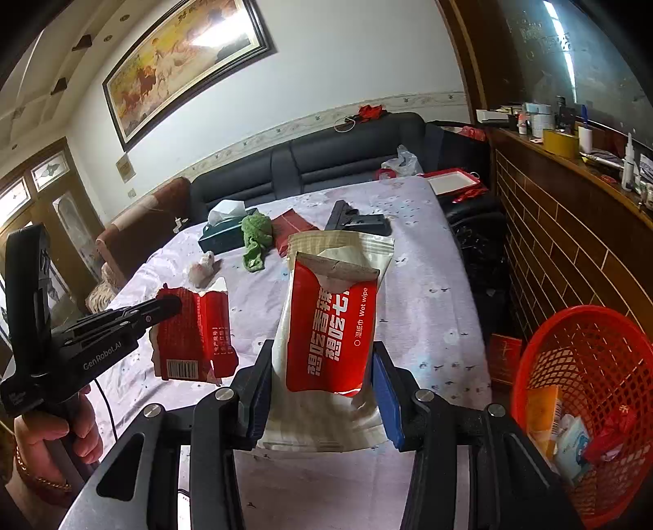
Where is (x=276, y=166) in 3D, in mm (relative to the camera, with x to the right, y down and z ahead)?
(-293, -735, 1456)

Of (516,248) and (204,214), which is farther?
(204,214)

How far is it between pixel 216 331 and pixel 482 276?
0.89 meters

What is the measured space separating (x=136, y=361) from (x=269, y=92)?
1.77m

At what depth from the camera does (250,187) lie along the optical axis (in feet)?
5.17

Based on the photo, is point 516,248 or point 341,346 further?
point 516,248

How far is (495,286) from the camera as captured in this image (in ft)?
2.55

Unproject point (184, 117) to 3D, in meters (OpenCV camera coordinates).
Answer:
(-1.153, -1.381, 1.528)

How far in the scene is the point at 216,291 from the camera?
0.19 meters

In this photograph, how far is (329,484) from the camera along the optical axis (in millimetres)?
149

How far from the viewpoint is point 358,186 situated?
61.8cm

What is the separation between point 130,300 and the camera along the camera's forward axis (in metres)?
0.54

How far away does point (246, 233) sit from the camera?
0.48 m

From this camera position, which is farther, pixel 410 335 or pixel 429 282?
pixel 429 282

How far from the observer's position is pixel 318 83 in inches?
49.47

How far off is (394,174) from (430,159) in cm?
20.9

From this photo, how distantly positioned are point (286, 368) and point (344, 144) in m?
1.45
